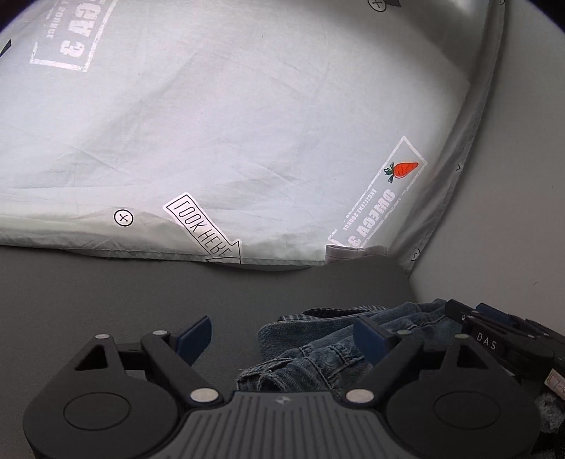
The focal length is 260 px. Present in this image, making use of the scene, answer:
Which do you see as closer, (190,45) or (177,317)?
(190,45)

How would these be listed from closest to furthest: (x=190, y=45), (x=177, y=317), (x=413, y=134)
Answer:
(x=190, y=45)
(x=177, y=317)
(x=413, y=134)

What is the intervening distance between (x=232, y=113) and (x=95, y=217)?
0.791 feet

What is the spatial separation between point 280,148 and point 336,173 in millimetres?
96

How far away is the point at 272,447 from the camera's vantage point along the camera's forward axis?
0.044 meters

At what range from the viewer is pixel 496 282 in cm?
29.1

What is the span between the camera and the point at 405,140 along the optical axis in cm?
35.4

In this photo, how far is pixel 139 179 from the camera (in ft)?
0.970

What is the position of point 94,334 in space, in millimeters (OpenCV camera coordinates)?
(-201, 83, 224)

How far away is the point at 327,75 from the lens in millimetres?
264

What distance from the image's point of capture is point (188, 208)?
349 mm

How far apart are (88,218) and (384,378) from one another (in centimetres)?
40.1

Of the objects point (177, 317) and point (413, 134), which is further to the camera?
point (413, 134)

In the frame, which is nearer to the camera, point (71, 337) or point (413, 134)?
point (71, 337)

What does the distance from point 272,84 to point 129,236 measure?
280 mm

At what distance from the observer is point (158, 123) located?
0.253 meters

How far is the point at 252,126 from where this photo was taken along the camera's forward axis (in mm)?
292

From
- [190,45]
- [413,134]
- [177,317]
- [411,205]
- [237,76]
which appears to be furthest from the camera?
[411,205]

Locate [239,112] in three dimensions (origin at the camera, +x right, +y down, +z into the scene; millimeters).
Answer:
(-50, -170, 275)

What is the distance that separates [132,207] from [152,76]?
0.595 feet

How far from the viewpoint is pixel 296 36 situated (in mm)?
222

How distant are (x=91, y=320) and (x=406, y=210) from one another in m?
0.512

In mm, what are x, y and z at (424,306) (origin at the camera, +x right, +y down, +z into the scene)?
(188, 65, 306)
